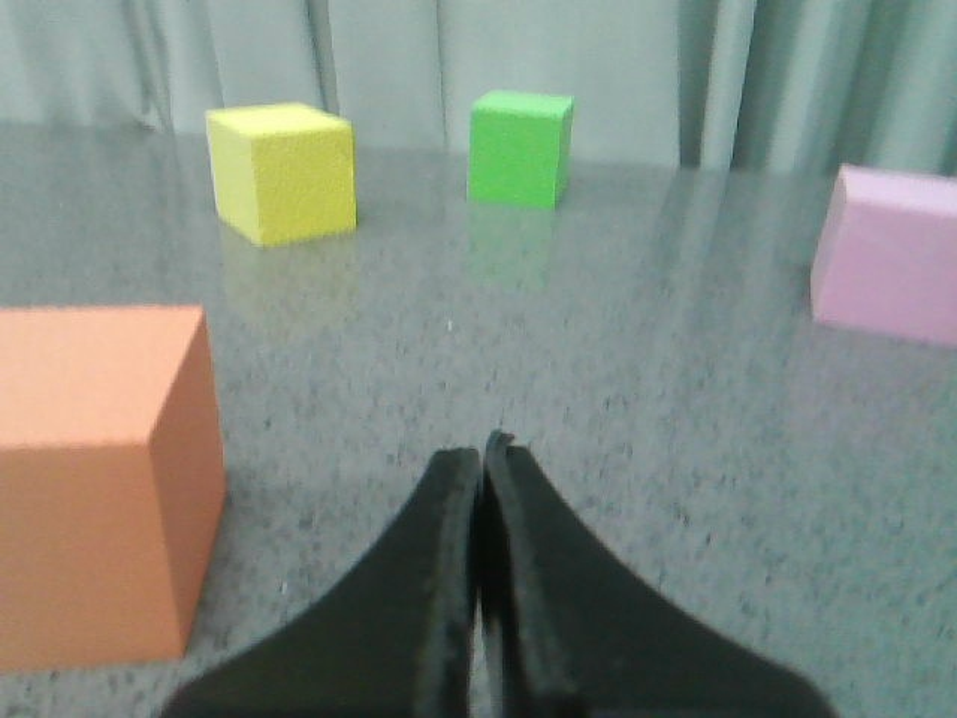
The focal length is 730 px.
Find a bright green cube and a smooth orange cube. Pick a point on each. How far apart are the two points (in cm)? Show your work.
Bright green cube: at (521, 148), depth ≈ 48.0 cm
Smooth orange cube: at (94, 479), depth ≈ 15.1 cm
Difference across the image ≈ 18.1 cm
Depth difference = 48.0 − 15.1 = 32.9 cm
Total distance = √(difference across the image² + depth difference²) = √(18.1² + 32.9²) = 37.6 cm
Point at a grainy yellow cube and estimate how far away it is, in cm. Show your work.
Location: (283, 172)
Opposite edges: (214, 178), (353, 169)
Apparent size = √((353 − 214)² + (178 − 169)²) = 139 px
True size ≈ 8.2 cm
Depth = focal length × true size ÷ apparent size = 730 × 8.2 ÷ 139 = 43.1 cm
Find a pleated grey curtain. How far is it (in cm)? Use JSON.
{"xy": [388, 62], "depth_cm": 59.3}
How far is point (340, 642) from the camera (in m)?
0.064
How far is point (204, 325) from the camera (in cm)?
20.2
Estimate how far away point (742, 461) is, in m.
0.254
